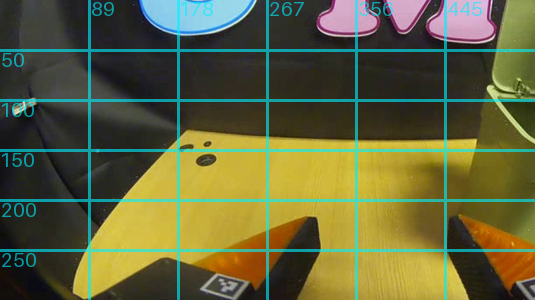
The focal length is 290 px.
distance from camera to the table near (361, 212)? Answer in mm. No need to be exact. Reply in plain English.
About 489 millimeters from the camera.

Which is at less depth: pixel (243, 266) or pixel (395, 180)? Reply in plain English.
Pixel (243, 266), I think.

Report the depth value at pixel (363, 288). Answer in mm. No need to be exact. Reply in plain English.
357 millimeters or so.

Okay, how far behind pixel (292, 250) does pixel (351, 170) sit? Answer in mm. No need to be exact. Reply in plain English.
470 millimeters behind.

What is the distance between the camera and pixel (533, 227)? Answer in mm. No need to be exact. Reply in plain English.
Roughly 209 millimeters.

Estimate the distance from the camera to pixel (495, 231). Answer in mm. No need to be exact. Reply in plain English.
The depth is 103 millimeters.

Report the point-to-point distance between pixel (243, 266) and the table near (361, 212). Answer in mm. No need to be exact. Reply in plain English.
Close to 423 millimeters.

